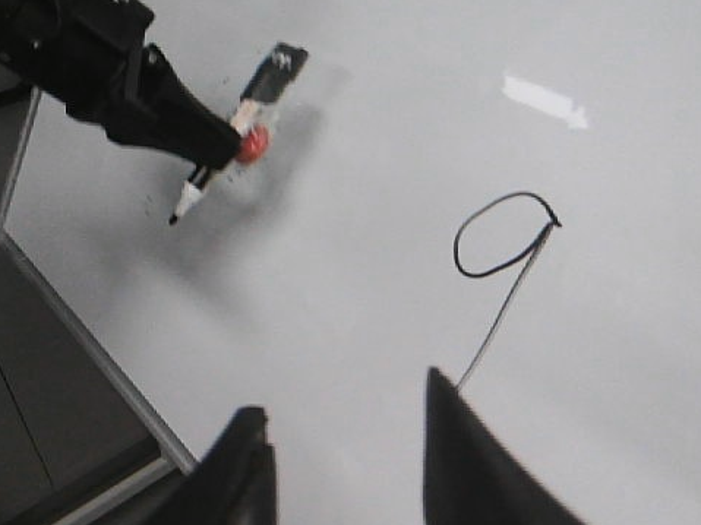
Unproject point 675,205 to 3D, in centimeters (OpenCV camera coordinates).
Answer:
(15.8, -2.8, 35.6)

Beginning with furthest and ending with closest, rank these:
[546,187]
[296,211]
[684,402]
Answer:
[296,211]
[546,187]
[684,402]

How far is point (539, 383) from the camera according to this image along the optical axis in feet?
1.31

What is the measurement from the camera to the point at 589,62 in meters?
0.39

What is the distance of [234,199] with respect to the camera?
1.863ft

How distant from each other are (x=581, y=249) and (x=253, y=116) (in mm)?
218

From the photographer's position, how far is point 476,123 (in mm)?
432

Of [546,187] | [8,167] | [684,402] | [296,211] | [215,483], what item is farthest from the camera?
[8,167]

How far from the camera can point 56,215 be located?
74.5 cm

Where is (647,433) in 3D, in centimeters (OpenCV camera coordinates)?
(14.5, 8.4, 35.7)

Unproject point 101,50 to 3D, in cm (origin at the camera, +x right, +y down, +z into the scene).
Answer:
(-12.8, -10.9, 37.1)

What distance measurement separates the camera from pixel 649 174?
36.5 centimetres

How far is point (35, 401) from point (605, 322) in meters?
1.00

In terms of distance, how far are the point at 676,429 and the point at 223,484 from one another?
1.037 feet

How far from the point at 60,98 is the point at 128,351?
1.041ft

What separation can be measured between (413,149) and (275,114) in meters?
0.10

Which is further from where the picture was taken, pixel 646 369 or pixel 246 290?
pixel 246 290

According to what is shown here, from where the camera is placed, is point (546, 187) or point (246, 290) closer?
point (546, 187)

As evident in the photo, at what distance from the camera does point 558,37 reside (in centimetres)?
39.9

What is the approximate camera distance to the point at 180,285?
0.61 m

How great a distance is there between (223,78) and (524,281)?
0.31m

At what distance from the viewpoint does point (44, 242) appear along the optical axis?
0.76 metres
